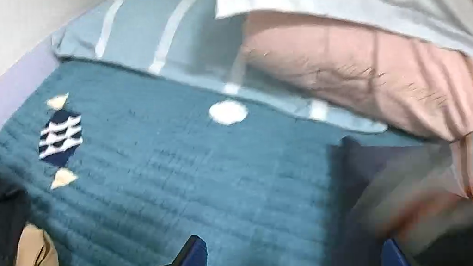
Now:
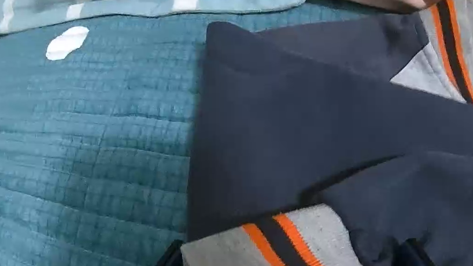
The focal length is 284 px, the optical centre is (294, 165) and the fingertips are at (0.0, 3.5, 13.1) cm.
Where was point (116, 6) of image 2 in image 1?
[267, 98]
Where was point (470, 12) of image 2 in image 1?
out of view
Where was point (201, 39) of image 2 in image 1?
[332, 143]
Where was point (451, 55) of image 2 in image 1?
[463, 171]
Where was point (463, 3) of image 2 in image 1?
out of view
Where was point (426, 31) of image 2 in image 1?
[452, 156]
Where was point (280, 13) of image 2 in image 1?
[374, 135]
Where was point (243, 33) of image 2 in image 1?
[357, 146]
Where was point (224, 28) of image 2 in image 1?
[353, 142]
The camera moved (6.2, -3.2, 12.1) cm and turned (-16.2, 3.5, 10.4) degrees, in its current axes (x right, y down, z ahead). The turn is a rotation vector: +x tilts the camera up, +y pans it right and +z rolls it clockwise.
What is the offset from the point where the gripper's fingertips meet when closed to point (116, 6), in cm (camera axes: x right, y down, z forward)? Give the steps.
Same point in image 1: (267, 98)
Lens distortion: too large to triangulate
Depth ≈ 15.1 cm
Right of the camera ≈ -12.9 cm
Down from the camera ≈ -11.6 cm
From the fingertips = (right, down, depth) − fingertips = (-12.9, -11.6, 15.1) − (0.0, 3.5, 13.1) = (-12.9, -15.1, 2.0) cm
Is that point where the fingertips would close? no
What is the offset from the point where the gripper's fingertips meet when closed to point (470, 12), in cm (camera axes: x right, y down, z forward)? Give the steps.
Same point in image 1: out of view, so can't triangulate
Depth ≈ 14.6 cm
Right of the camera ≈ 12.2 cm
Down from the camera ≈ -10.6 cm
From the fingertips = (right, down, depth) − fingertips = (12.2, -10.6, 14.6) − (0.0, 3.5, 13.1) = (12.2, -14.1, 1.5) cm
Is that point where the fingertips would close? no
